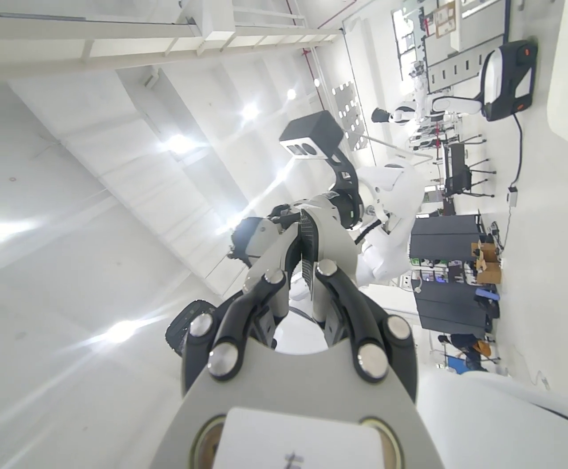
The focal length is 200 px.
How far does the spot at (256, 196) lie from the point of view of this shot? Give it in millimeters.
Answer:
approx. 5728 millimeters
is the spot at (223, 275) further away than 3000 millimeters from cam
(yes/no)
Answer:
yes
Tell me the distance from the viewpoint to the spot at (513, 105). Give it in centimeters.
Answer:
approx. 197.8 centimeters
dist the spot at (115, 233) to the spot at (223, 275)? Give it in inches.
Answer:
approx. 91.1 inches
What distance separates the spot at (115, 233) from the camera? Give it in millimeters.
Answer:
approx. 3693 millimeters
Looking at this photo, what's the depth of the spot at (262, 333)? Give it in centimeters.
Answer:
approx. 8.0 centimeters
